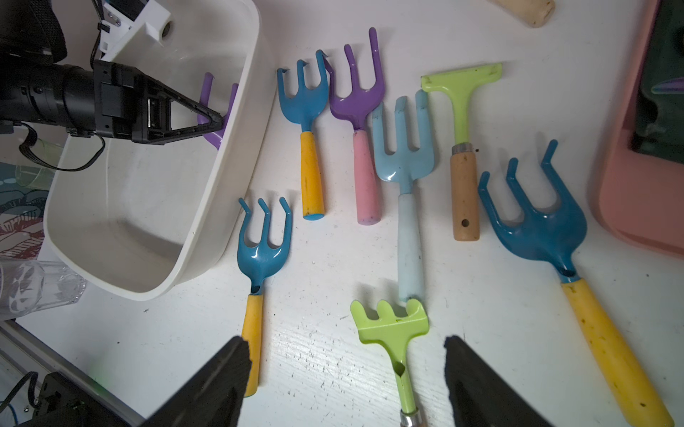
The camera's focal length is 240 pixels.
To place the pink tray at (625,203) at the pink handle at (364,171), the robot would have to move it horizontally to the left in the image.
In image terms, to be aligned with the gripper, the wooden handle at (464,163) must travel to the left.
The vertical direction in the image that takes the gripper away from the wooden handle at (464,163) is down.
